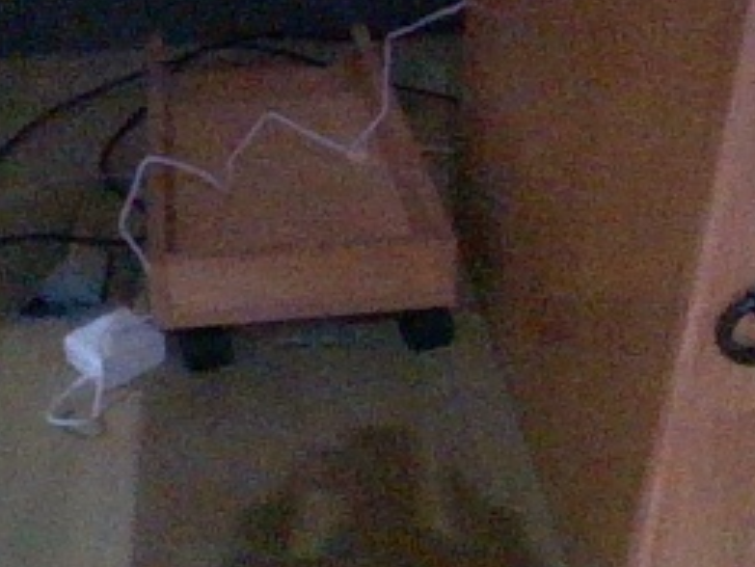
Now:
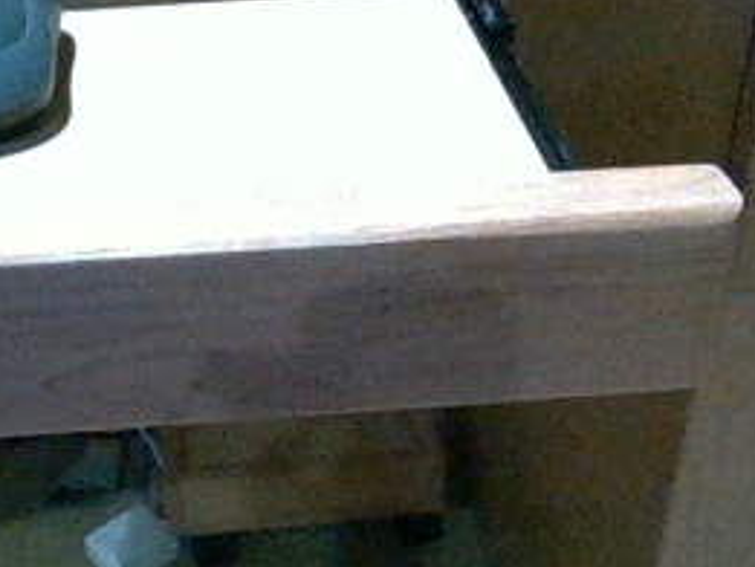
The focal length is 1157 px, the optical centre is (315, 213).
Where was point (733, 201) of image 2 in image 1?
moved
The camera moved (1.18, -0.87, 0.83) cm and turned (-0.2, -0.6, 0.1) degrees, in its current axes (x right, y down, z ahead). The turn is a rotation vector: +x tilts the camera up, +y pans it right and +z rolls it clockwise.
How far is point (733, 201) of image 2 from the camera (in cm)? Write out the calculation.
Match in image 1: it moved, so can't triangulate
Depth ≈ 23.5 cm
